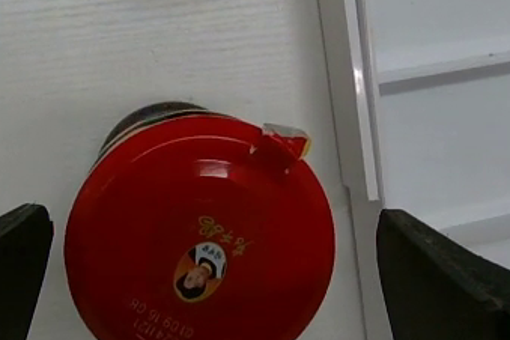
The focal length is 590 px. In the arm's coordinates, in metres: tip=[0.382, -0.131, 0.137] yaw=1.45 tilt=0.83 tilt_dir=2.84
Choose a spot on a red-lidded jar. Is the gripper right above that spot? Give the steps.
Red-lidded jar: pixel (200, 238)
Where the gripper would land: (209, 221)
Offset right in the picture: about -0.003 m
Offset up in the picture: about -0.002 m
Picture right, in the arm's axes = (cos(yaw), sin(yaw)) = (cos(1.45), sin(1.45)) = (0.121, 0.993)
Picture up, in the arm's axes = (-sin(yaw), cos(yaw)) = (-0.993, 0.121)
Move = offset right * picture right + offset up * picture up = -0.003 * (0.121, 0.993) + (-0.002) * (-0.993, 0.121) = (0.002, -0.003) m
Goal = tip + move = (0.382, -0.131) + (0.002, -0.003) = (0.384, -0.134) m
Distance to move = sqrt(0.002^2 + (-0.003)^2) = 0.004 m
Lined up (within 0.02 m)? 0.004 < 0.02, so yes
